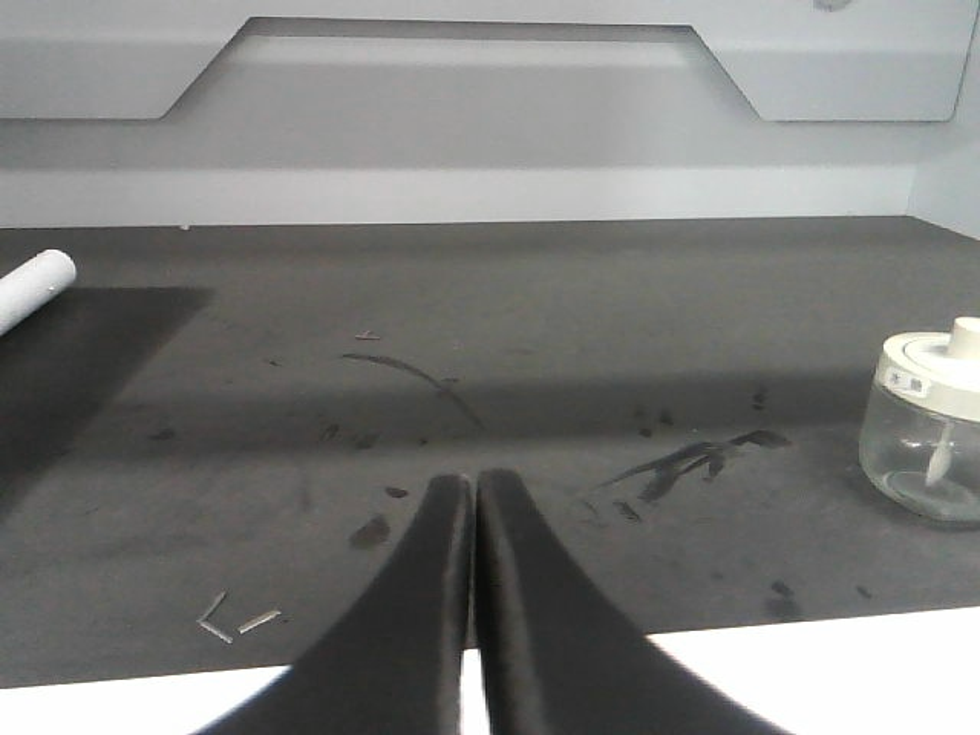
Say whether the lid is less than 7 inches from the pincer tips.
no
